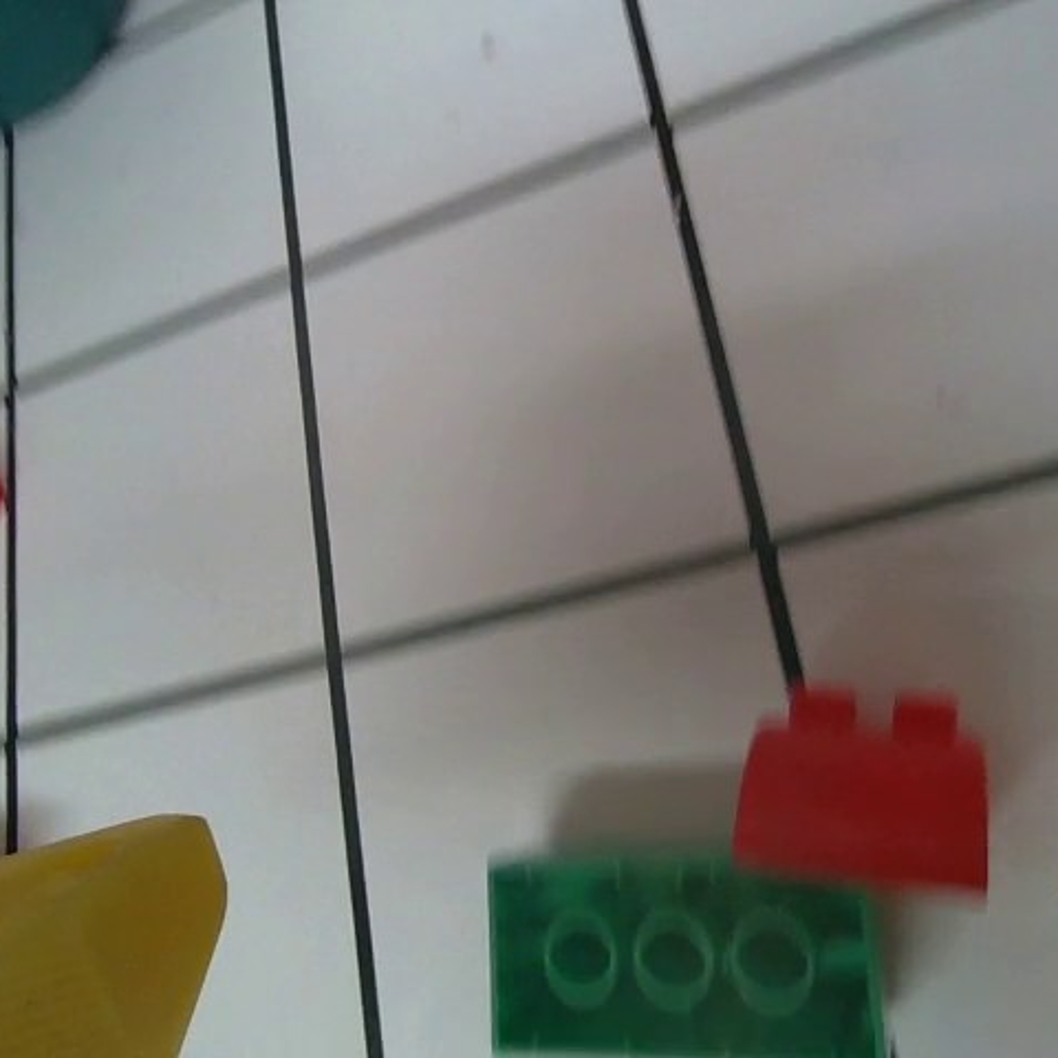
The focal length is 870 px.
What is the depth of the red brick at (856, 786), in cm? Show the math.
Actual span ≈ 3.3 cm
Edge pixels: (742, 779), (988, 796)
Apparent span = √((988 - 742)² + (796 - 779)²) = 247 px
Depth = focal length × actual span / apparent span = 870 × 3.3 / 247 = 11.6 cm
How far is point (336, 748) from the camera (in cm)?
19.1
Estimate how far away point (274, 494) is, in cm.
21.1
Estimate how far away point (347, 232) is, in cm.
21.9
